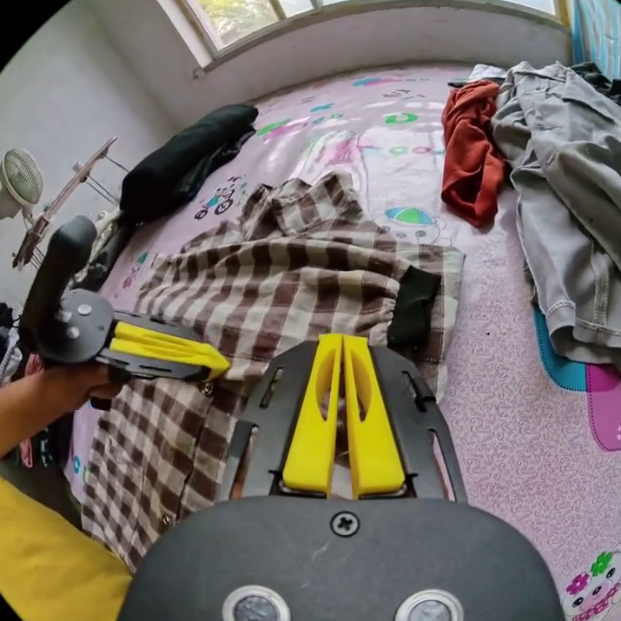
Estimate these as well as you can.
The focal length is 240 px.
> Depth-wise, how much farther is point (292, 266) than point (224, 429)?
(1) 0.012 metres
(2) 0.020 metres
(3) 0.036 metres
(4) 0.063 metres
(4)
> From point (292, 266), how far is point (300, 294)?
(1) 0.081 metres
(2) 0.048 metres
(2)
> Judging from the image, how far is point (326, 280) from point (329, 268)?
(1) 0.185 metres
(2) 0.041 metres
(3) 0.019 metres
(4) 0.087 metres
(3)
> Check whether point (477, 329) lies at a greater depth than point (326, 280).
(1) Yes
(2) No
(2)
